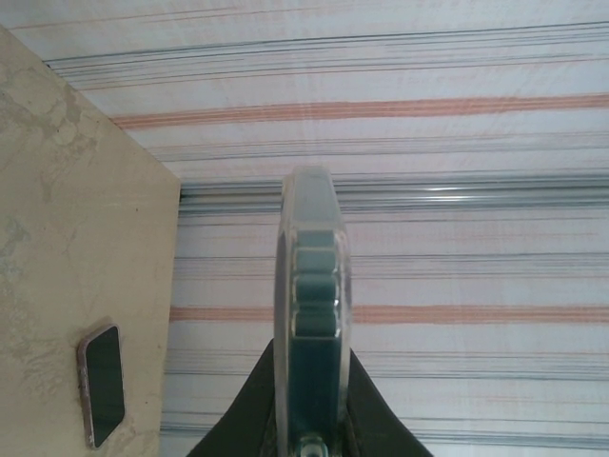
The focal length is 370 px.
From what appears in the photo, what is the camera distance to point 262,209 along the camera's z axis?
82.1 cm

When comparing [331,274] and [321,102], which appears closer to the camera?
[331,274]

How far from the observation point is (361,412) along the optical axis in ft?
0.211

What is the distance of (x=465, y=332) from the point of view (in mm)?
731

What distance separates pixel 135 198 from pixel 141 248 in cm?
8.3

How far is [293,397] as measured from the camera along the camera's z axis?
0.211 feet

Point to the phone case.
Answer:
(313, 205)

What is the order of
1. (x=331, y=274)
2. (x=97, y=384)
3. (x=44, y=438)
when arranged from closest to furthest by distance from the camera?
(x=331, y=274), (x=44, y=438), (x=97, y=384)

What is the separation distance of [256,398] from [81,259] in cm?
48.7

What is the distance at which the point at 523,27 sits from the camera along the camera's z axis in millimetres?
366

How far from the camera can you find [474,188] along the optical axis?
0.766 meters

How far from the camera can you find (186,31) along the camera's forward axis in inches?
14.78

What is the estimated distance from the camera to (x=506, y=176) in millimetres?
737

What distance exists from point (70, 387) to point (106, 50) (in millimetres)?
396

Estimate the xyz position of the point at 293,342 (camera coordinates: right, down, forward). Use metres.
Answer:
(-0.001, 0.020, 0.063)

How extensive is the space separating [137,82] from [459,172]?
1.903 feet

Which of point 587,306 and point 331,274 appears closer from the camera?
point 331,274

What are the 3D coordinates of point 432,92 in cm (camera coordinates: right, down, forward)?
(16.9, -17.1, 47.3)
